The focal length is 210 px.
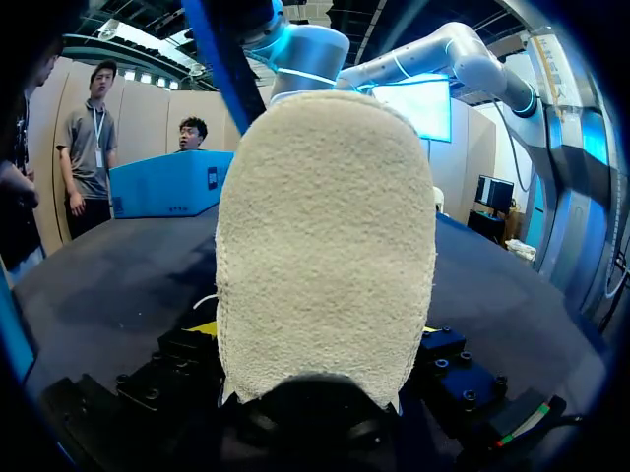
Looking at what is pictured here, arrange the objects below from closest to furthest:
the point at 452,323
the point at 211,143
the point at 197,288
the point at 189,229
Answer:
the point at 452,323, the point at 197,288, the point at 189,229, the point at 211,143

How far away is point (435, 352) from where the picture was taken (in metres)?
0.061

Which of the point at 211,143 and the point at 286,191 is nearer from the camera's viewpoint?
the point at 286,191

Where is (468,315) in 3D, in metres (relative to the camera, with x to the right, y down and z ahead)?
(0.142, 0.068, 0.142)

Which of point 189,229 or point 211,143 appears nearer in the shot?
point 189,229

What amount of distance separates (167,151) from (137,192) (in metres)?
2.187

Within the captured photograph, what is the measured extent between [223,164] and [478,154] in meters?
2.799

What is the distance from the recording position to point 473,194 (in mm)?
2000

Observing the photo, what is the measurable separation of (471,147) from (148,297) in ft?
9.526

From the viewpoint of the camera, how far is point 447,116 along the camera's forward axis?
123.0 centimetres

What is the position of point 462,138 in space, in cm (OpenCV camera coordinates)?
(176.2, -121.5, 176.1)

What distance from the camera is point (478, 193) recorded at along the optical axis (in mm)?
1935

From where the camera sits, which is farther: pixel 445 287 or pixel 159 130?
pixel 159 130

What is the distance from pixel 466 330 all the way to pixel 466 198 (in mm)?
2670

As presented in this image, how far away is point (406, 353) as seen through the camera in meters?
0.056

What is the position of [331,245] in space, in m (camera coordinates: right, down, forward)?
(0.005, 0.001, 0.053)

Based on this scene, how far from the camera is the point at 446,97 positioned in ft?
3.820

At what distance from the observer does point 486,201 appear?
181.4cm

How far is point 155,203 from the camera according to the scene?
372mm

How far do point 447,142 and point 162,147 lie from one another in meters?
2.907

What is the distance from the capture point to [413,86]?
130.0 cm

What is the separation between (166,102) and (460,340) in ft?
9.323

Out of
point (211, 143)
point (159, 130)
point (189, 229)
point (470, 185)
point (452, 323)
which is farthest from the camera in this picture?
point (211, 143)
